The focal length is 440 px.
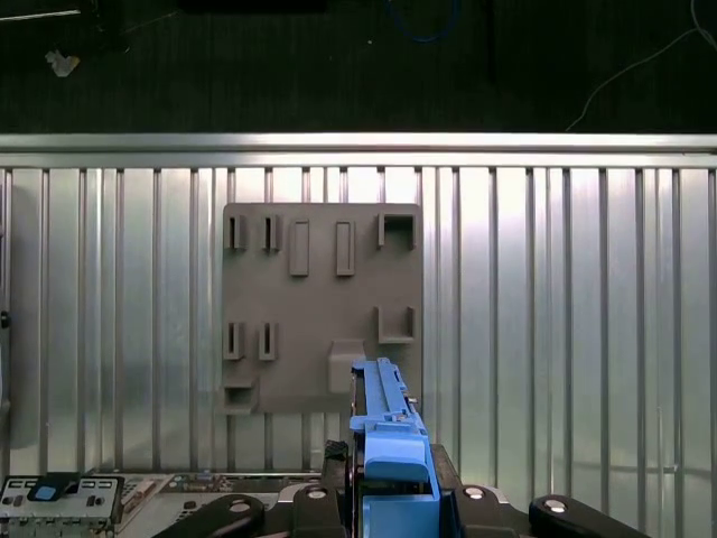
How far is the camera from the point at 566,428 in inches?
18.55

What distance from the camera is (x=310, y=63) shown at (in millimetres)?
1283

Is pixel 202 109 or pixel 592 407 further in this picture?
pixel 202 109

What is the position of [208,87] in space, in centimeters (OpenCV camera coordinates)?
(-43.6, -54.2, 128.0)

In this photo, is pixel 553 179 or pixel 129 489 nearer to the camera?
pixel 129 489

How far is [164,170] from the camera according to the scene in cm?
46.6

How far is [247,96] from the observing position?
4.200 ft

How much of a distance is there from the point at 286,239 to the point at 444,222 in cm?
16.7

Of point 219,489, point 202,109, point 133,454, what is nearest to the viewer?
point 219,489

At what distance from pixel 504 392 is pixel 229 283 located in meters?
0.312

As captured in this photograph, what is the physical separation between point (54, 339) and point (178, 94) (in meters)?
1.028

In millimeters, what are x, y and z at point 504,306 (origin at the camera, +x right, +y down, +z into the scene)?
(155, 34, 471)

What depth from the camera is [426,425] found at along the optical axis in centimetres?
46.8

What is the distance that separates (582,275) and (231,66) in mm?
1180

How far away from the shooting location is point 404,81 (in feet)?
4.213

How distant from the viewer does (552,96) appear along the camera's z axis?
129.0cm

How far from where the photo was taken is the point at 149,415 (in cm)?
46.4

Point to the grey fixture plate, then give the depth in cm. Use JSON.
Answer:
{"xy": [322, 302], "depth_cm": 45.7}
